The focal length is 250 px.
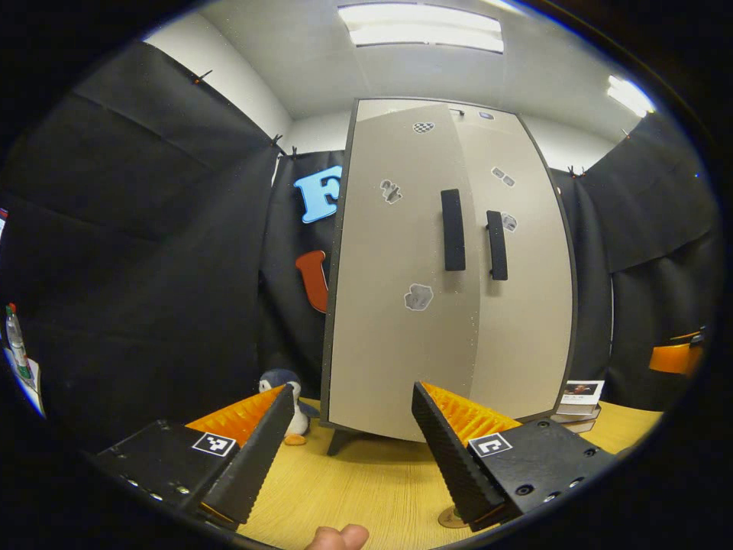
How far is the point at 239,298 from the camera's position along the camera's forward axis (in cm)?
86.7

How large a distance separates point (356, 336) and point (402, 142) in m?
0.43

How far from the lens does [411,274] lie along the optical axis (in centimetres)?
36.9

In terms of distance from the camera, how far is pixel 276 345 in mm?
981

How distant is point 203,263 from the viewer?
2.297 feet

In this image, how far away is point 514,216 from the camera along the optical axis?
1.331 ft

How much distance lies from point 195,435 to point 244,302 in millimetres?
935

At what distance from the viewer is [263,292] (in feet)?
3.24

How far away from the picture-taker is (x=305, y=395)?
975mm

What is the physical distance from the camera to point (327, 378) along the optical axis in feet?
1.31

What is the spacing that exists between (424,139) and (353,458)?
799 millimetres

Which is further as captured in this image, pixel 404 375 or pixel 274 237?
pixel 274 237

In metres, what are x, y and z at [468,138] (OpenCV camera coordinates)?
(0.237, -0.360, 0.454)

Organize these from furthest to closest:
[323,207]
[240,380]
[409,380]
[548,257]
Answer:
[323,207] → [240,380] → [548,257] → [409,380]

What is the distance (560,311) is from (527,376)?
0.519 ft

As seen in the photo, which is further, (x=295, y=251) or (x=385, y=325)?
(x=295, y=251)

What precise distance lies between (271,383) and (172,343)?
0.39 m

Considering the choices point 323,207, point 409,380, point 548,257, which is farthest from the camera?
point 323,207

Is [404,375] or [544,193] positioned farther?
[544,193]

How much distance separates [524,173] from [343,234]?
433 millimetres

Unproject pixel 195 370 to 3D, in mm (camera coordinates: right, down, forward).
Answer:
(-574, 364, 625)

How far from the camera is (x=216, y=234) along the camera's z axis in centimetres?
75.4

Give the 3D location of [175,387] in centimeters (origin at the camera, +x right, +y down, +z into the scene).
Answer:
(-60.8, 40.4, 52.5)
